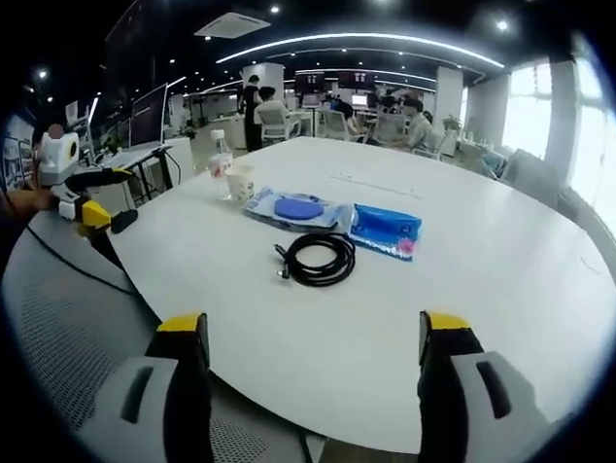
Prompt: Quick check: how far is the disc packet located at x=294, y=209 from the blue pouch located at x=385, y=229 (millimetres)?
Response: 185

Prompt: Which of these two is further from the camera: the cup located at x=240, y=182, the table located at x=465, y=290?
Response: cup

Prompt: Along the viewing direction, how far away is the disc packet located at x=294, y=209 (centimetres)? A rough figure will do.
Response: 42

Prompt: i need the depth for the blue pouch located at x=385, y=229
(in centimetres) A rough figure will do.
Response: 35

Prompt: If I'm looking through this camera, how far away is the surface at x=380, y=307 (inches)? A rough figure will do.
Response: 9

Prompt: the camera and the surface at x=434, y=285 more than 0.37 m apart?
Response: no

